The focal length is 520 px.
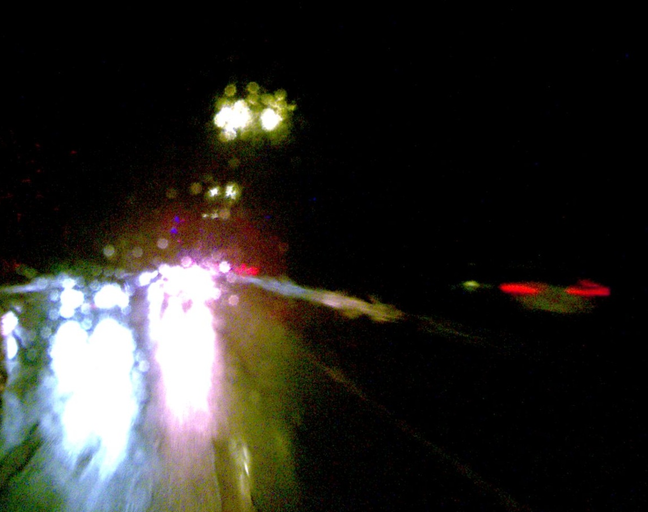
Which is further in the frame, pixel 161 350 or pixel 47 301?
pixel 47 301

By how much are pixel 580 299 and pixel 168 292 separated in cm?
1627

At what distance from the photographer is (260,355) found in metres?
9.49

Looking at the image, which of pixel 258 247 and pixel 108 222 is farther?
pixel 108 222

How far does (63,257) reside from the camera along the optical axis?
1941 inches

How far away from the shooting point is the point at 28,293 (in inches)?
1085

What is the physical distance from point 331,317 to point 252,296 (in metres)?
12.1

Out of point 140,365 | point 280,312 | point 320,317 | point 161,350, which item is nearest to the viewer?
point 140,365

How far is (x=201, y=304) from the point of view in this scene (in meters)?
22.1

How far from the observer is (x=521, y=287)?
463 inches

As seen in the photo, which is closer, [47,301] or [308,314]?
[308,314]

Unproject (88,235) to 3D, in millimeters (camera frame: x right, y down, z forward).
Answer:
(-22259, -2065, 46177)

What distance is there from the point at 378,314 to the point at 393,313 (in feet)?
1.21

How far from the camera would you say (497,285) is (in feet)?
40.2

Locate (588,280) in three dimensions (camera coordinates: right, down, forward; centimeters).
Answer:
(452, 44, 1058)

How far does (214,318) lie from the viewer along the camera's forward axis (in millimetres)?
15808

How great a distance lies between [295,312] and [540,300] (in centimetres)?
705

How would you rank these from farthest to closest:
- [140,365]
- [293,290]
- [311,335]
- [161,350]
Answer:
[293,290] > [311,335] > [161,350] > [140,365]

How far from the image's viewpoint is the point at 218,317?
15.9 meters

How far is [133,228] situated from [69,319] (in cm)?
6263

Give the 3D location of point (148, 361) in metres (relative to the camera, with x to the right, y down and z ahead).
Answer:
(-3.05, 1.87, 8.69)

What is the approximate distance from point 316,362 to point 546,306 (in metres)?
4.58

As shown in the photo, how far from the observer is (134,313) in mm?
17112
